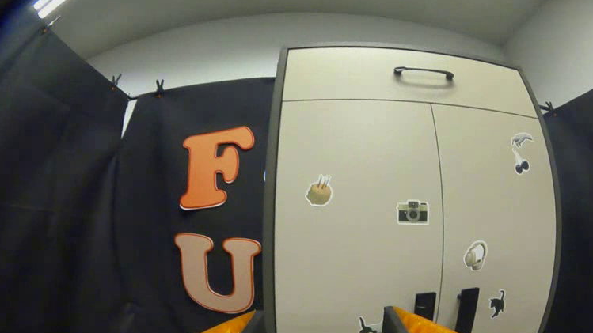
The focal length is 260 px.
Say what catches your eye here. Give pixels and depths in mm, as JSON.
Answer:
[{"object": "beige cabinet", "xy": [355, 288], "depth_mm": 300}]

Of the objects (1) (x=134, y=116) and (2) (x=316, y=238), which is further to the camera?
(1) (x=134, y=116)

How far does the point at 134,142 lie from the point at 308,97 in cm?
78.1

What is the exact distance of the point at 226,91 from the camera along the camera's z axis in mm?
1009

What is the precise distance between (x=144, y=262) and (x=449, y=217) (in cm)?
89.8

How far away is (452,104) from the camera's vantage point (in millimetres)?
377

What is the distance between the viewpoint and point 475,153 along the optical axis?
33.7 centimetres

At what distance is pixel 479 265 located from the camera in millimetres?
276

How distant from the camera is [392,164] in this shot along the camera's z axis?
0.353 meters

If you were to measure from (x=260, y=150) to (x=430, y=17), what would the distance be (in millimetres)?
1842

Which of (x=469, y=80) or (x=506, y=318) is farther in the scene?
(x=469, y=80)

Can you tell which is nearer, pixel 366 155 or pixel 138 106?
pixel 366 155

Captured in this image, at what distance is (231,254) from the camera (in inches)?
29.92

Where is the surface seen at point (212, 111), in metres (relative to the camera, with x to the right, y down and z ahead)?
(-0.339, -0.255, 0.963)

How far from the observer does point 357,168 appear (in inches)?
14.11

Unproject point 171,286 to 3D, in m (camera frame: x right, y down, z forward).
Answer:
(-0.459, 0.458, 0.720)

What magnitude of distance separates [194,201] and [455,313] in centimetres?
82.9

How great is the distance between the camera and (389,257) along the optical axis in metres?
0.307
